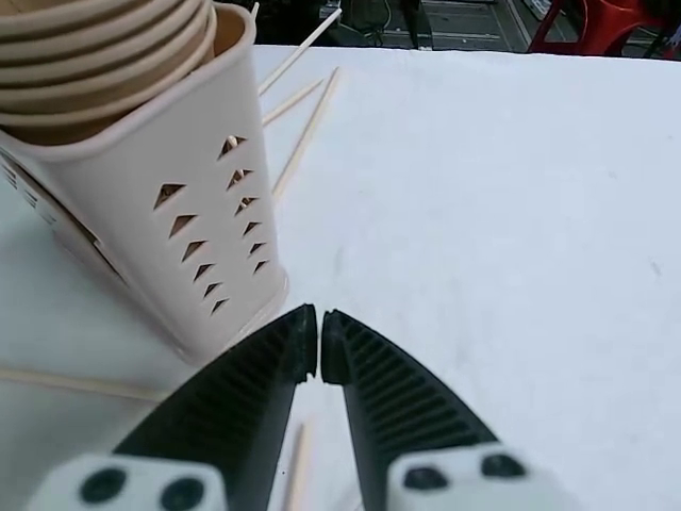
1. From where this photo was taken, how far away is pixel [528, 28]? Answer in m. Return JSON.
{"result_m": 1.68}
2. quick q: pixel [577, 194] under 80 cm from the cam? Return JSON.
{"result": true}
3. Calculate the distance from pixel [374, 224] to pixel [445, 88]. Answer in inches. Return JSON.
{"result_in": 6}
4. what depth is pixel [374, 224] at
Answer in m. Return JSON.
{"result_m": 0.31}
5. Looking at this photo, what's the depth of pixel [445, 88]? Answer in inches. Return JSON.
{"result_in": 16}
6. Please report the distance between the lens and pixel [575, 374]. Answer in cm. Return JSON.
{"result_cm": 25}
